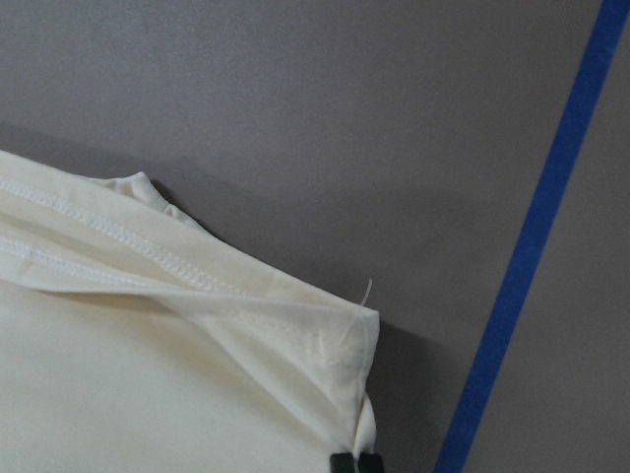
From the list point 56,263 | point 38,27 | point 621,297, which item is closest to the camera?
point 621,297

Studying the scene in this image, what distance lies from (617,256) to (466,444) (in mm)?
96

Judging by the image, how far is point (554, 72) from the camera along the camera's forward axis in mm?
178

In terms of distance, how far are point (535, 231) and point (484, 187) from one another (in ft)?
0.086

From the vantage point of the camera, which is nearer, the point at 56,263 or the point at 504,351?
the point at 504,351

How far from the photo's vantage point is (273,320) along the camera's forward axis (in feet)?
0.589

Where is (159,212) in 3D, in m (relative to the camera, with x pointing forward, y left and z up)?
(0.202, 0.069, 0.010)

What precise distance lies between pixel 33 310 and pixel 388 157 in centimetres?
17.9

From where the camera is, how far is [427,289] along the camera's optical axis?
0.622 feet

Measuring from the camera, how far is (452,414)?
0.616 feet

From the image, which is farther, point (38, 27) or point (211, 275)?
point (38, 27)

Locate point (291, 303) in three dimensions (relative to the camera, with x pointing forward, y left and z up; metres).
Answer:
(0.178, 0.009, -0.027)

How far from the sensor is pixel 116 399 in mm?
201

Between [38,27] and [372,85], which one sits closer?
[372,85]

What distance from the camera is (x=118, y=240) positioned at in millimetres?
202

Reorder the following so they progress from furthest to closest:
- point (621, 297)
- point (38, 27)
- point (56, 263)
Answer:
point (38, 27) → point (56, 263) → point (621, 297)

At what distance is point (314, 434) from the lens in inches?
6.69

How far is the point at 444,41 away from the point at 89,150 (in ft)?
0.577

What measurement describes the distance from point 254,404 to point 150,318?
0.061 m

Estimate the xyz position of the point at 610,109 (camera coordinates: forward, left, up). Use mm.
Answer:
(174, -114, 48)

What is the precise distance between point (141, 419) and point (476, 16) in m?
0.221

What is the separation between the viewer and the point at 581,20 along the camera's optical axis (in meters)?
0.176

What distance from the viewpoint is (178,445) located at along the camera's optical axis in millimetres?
191
